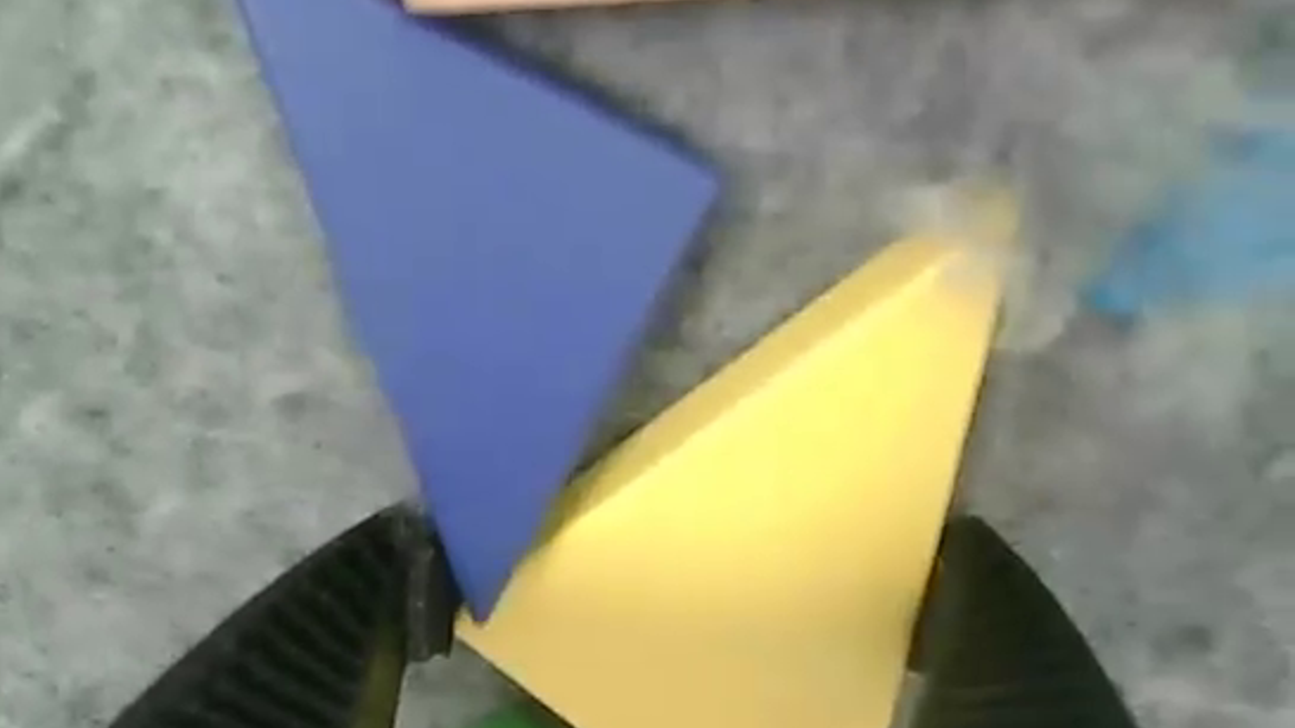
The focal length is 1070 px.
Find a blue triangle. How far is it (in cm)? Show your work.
Pixel: (506, 226)
Edge pixels: (332, 267), (649, 135)
Apparent size = sqrt((649 - 332)^2 + (267 - 135)^2) = 343 px
Physical size ≈ 3.0 cm
Distance = focal length * physical size / apparent size = 1070 * 3.0 / 343 = 9.4 cm
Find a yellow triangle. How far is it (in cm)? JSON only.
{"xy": [712, 610], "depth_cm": 10.9}
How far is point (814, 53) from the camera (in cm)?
9.2
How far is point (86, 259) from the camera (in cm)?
10.7
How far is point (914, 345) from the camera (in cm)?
9.9
